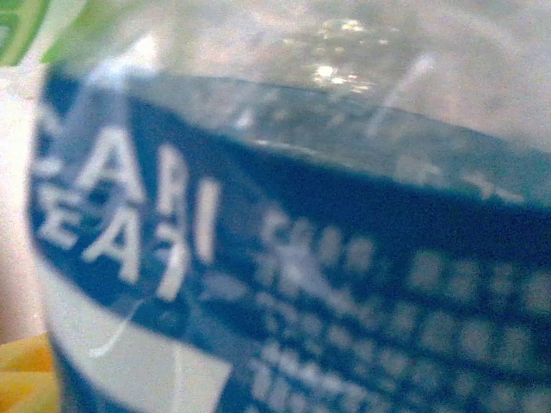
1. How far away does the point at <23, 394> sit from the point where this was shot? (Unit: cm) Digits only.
5.8
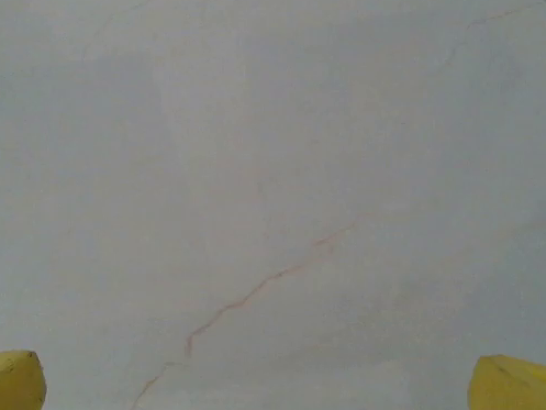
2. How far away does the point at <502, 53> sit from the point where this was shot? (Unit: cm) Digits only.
29.6
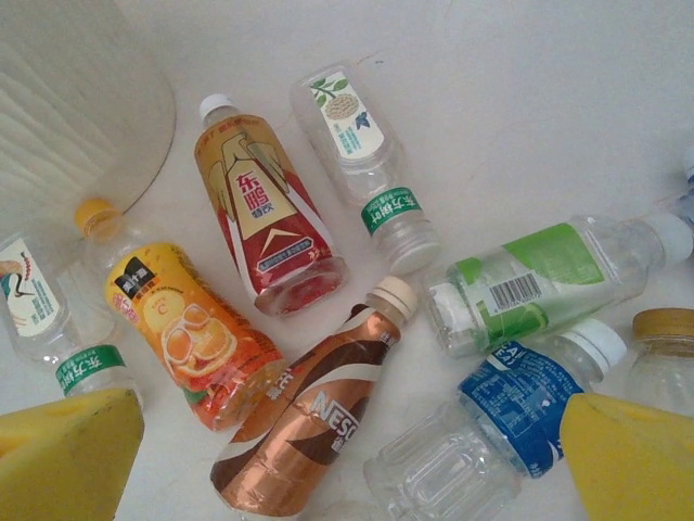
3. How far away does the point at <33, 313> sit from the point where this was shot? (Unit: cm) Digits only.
28.6
